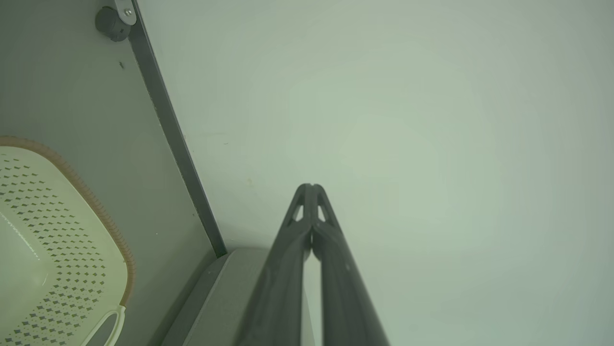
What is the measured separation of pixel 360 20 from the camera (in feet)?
1.584

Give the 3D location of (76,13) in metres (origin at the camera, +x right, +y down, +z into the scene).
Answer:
(-0.454, -0.335, 0.419)

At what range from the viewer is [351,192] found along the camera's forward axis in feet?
2.270

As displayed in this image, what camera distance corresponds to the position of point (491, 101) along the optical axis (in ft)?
1.685

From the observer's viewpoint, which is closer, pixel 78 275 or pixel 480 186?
pixel 78 275

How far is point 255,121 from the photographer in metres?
0.617

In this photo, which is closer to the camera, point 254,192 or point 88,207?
point 88,207

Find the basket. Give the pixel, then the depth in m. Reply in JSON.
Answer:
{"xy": [52, 240], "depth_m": 0.367}

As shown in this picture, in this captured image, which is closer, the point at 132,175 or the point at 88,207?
the point at 88,207

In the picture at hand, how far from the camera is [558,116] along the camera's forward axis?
0.498m

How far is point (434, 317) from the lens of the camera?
91.9 cm

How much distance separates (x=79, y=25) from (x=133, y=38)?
119mm

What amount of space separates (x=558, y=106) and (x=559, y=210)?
11.90 inches

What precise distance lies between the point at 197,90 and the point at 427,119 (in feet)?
1.910

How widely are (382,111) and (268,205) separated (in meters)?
0.434

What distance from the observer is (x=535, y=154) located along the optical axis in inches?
21.52

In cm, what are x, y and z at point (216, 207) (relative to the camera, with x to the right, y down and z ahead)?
(-30.6, 8.1, 77.9)

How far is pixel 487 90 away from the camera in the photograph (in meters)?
0.506
